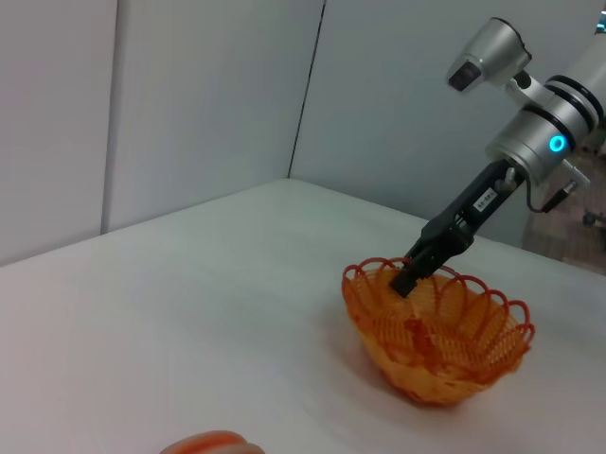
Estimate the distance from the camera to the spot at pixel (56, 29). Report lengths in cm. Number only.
42.4

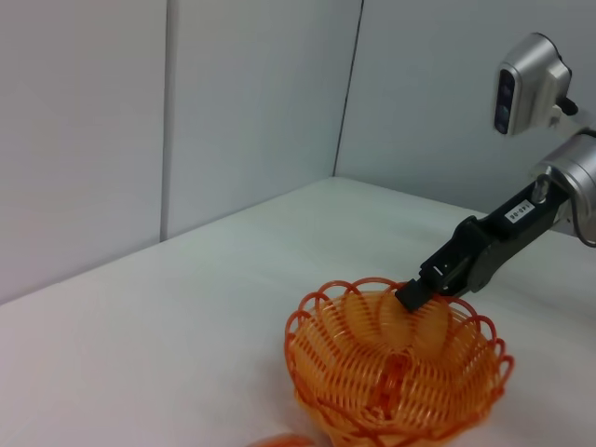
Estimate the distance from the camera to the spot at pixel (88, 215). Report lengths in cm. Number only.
47.3

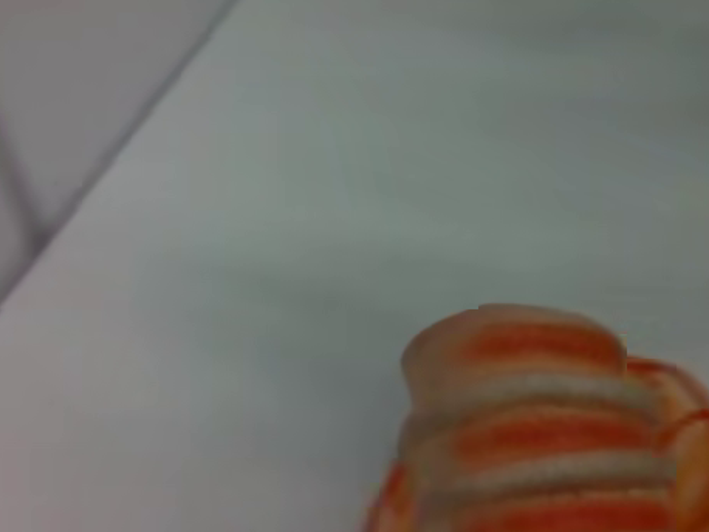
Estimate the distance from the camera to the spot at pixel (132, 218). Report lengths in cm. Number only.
46.8

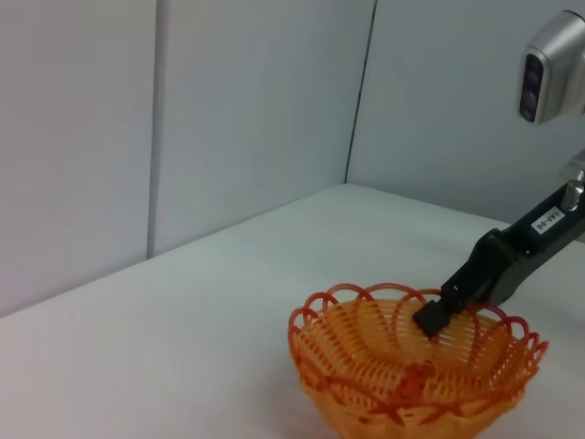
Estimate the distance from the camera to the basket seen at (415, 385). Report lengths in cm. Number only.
40.2

